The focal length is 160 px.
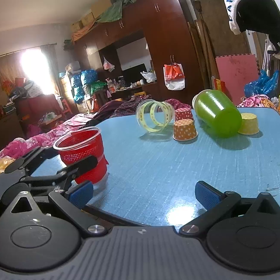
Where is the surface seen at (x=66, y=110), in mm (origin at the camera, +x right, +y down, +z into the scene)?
(-1432, -575, 2855)

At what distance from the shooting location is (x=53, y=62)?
8.928ft

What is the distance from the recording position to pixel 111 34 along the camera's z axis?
2.348 m

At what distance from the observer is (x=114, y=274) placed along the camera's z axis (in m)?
0.036

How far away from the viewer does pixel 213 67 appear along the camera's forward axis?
76.21 inches

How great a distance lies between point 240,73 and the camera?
1749 mm

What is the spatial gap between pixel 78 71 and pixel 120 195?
3294 mm

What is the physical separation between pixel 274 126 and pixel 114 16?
290.8cm

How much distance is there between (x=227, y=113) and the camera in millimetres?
197

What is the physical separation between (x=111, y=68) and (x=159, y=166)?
9.786 ft

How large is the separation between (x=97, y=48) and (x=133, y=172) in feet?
10.228

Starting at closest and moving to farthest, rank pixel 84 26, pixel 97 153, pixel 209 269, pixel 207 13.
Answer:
1. pixel 209 269
2. pixel 97 153
3. pixel 207 13
4. pixel 84 26

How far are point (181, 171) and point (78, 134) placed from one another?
0.142 m

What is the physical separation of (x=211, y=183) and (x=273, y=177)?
0.069 metres

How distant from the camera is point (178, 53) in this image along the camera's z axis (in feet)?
6.378

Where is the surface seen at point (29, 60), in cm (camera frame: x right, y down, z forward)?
(-214.8, -155.1, 227.5)

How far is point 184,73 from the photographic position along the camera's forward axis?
2.030m

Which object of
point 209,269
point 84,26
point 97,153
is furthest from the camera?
point 84,26

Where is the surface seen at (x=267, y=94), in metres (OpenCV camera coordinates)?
(0.957, -0.356, 0.892)

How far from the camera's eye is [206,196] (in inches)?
3.90

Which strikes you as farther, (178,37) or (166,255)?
(178,37)

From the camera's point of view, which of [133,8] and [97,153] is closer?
[97,153]

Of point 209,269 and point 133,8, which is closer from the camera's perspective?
point 209,269
